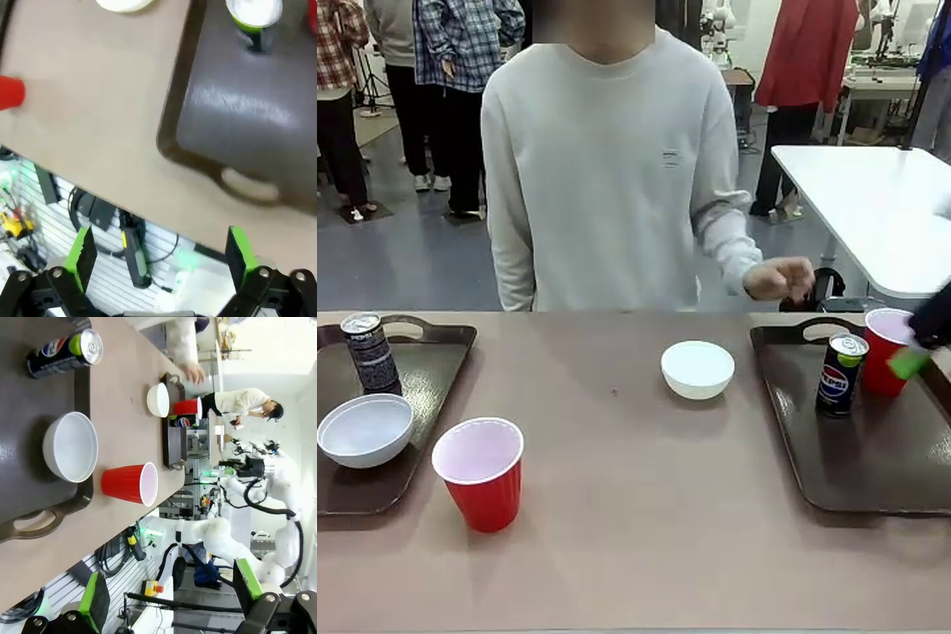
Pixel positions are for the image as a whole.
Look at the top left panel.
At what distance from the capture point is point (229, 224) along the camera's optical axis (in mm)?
350

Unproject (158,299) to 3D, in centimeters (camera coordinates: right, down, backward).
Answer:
(0.1, 38.4, -58.4)

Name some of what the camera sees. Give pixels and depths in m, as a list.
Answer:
- tray (261, 125): 0.306 m

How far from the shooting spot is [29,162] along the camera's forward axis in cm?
71.6

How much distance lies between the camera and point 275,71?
284 millimetres

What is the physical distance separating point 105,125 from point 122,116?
36 millimetres

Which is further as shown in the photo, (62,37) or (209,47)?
(62,37)

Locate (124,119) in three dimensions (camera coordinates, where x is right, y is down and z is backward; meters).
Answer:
(-0.056, -0.064, -0.389)

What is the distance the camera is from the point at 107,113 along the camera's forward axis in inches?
15.71

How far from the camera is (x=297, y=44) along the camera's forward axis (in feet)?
0.86

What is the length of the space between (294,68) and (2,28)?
2.098 ft

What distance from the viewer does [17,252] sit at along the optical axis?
748 millimetres

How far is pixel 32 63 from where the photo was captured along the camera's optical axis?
1.492ft

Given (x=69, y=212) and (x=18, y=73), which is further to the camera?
(x=69, y=212)

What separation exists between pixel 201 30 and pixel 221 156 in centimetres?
18.4

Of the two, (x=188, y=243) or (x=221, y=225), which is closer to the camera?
(x=221, y=225)

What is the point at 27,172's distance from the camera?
2.382 ft

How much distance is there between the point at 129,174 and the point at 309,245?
1.028ft
